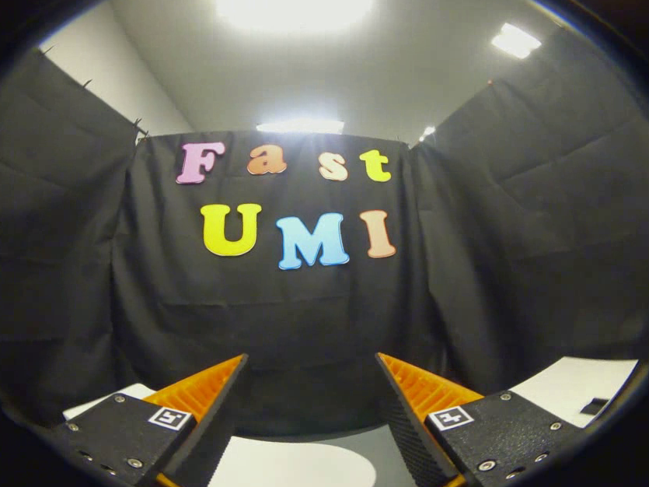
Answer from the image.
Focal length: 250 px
1. depth of the spot at 339,196
Measure in feet. Round it.
5 feet
2. Please tell me the depth of the spot at 415,208 as seen from the camera. Measure in feet. Round it.
5 feet
3. Who's closer to the camera, the spot at 180,315 or the spot at 394,82?
the spot at 180,315
4. What's the camera's distance to the spot at 416,348? Measure in feet. Round it.
4 feet
5. Say the depth of the spot at 311,60. Measure in feet. Round it.
7 feet
6. I want to know how far the spot at 188,289 is from the camera. Measure in feet. Round it.
4 feet
